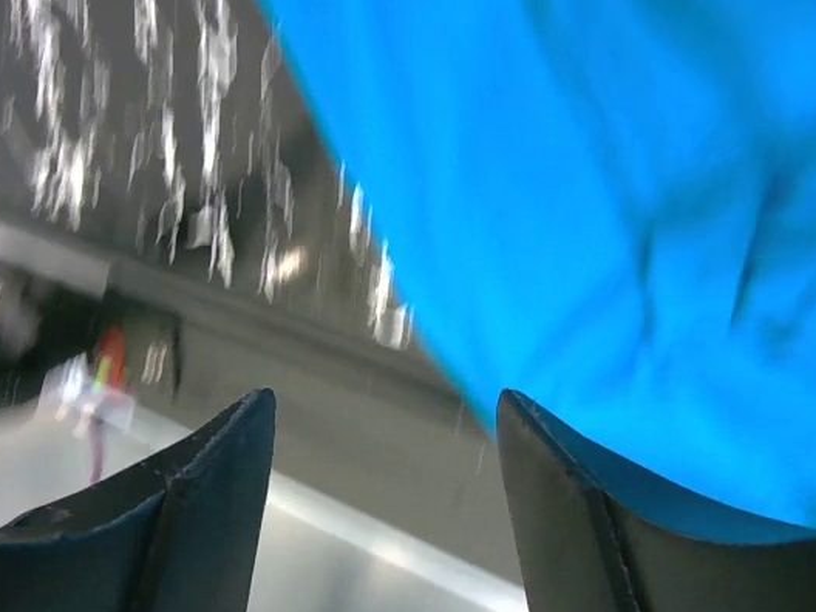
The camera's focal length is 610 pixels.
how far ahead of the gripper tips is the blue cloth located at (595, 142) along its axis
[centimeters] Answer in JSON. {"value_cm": 15.6}
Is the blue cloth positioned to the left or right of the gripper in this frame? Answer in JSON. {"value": "right"}
